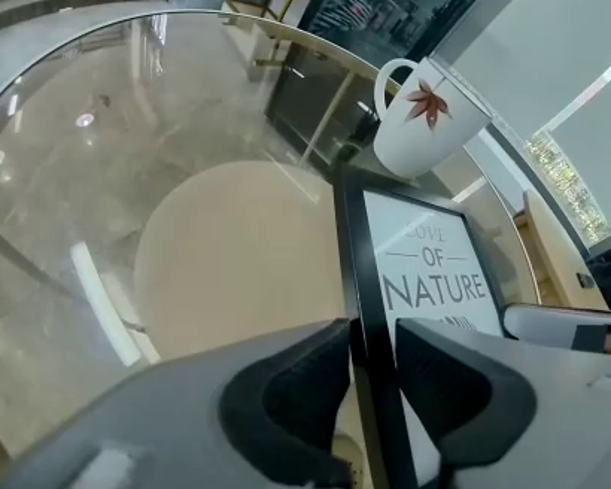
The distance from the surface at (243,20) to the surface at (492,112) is 111.8 cm.
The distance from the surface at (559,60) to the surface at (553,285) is 101.9 cm.
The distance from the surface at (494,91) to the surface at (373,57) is 75.5 cm.
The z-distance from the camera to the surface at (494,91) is 64.1 cm.
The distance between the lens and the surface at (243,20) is 23.7 cm.
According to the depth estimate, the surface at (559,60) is 34.2 cm from the camera.
